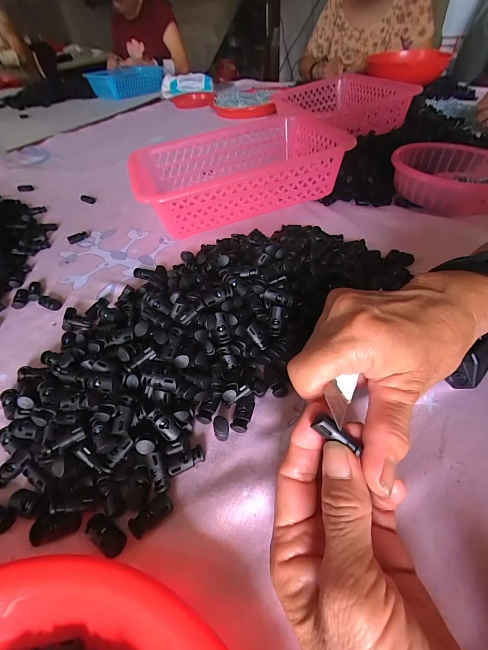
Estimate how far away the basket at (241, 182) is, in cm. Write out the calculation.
Edge pixels: (135, 198), (354, 139)
Physical size ~ 36.4 cm
Size in the image = sqrt((354 - 135)**2 + (198 - 139)**2) = 227 px
Focal length ~ 300 px
Distance = focal length * physical size / size in the image = 300 * 36.4 / 227 = 48.1 cm
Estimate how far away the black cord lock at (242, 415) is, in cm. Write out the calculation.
Edge pixels: (250, 393), (239, 433)
Physical size ~ 3.3 cm
Size in the image = sqrt((250 - 239)**2 + (433 - 393)**2) = 41 px
Distance = focal length * physical size / size in the image = 300 * 3.3 / 41 = 24.1 cm
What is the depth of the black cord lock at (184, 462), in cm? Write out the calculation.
Edge pixels: (167, 469), (203, 451)
Physical size ~ 2.9 cm
Size in the image = sqrt((203 - 167)**2 + (469 - 451)**2) = 40 px
Distance = focal length * physical size / size in the image = 300 * 2.9 / 40 = 21.8 cm
